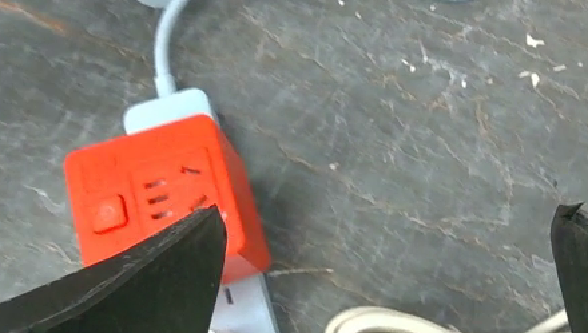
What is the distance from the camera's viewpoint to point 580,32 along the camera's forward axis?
325mm

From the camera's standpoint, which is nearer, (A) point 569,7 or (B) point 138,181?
(B) point 138,181

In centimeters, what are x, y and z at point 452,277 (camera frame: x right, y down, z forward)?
(8.3, 5.8, 29.3)

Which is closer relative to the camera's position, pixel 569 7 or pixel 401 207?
pixel 401 207

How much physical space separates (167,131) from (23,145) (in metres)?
0.142

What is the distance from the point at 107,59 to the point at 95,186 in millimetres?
141

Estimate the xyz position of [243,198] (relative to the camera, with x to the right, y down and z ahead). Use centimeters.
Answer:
(-2.0, 1.4, 25.5)

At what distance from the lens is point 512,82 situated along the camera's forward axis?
12.64 inches

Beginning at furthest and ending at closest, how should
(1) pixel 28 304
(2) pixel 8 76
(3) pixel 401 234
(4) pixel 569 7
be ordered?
(2) pixel 8 76 > (4) pixel 569 7 > (3) pixel 401 234 > (1) pixel 28 304

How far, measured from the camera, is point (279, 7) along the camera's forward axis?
35.2 cm

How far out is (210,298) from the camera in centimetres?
14.5

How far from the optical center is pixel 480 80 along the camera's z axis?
0.323m

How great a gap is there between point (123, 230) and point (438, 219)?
15.8 cm

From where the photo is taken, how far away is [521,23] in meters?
0.331

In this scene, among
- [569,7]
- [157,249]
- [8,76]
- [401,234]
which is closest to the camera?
[157,249]

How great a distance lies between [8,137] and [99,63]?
0.062m

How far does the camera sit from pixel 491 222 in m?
0.299

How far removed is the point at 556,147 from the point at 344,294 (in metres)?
0.144

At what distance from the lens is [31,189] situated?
33.6cm

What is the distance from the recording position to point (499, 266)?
292 millimetres

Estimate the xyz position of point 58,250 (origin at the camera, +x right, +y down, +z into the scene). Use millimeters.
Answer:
(-119, 43, 324)

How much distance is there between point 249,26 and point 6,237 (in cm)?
17.2
